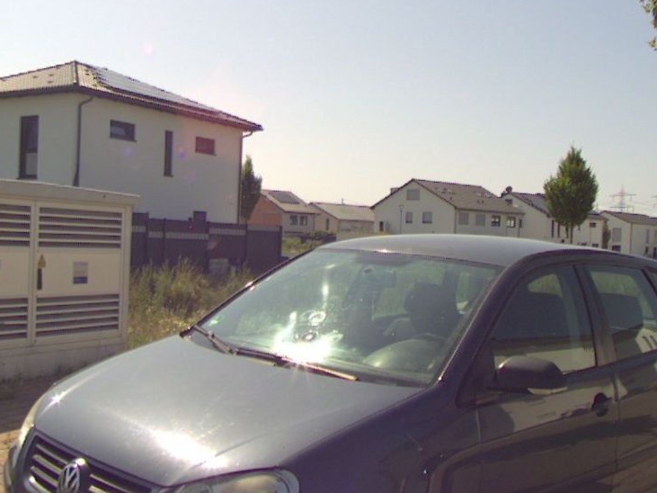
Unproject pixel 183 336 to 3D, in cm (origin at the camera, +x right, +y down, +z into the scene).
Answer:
(-63, 37, 382)

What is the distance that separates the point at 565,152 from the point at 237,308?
38.9 metres

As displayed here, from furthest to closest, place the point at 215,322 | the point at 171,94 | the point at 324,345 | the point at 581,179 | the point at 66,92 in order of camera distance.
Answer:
the point at 581,179
the point at 171,94
the point at 66,92
the point at 324,345
the point at 215,322

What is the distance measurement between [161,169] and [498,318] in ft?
105

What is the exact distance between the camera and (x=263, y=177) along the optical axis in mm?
48857

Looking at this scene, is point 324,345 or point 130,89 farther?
point 130,89

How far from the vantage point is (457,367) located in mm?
5277

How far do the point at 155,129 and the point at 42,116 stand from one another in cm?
478

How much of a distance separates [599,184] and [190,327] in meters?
38.8

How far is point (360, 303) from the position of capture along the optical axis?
4.81 m

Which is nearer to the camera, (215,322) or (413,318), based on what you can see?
(215,322)

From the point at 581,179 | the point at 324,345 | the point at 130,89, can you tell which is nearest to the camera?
the point at 324,345

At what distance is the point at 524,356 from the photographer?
426 centimetres

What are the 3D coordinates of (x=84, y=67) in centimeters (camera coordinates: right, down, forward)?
(-971, -682, 3462)

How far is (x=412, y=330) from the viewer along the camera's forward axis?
4866mm

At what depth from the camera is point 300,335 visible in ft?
15.3

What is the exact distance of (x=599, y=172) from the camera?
4113 cm

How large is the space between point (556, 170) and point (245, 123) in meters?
13.9

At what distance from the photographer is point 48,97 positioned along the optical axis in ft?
100

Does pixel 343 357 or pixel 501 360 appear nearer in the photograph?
pixel 501 360

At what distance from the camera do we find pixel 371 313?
479 centimetres

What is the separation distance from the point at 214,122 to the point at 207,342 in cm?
3430

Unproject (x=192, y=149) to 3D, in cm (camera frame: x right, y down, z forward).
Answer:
(-563, -379, 3618)
